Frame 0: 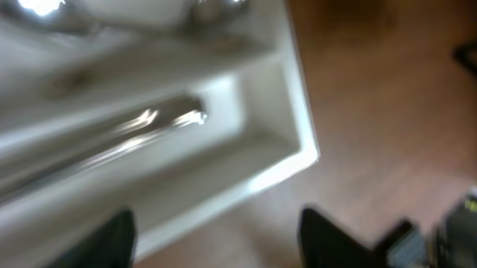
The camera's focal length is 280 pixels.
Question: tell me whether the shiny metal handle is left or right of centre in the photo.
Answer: Left

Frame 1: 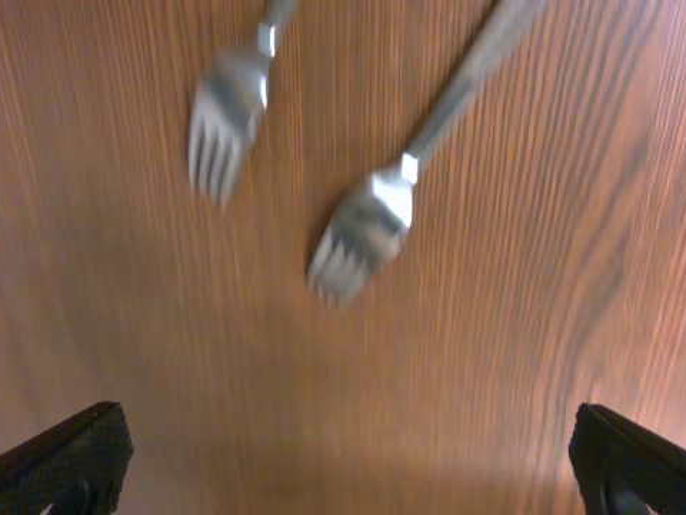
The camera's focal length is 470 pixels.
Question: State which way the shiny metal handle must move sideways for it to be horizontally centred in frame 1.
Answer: Left

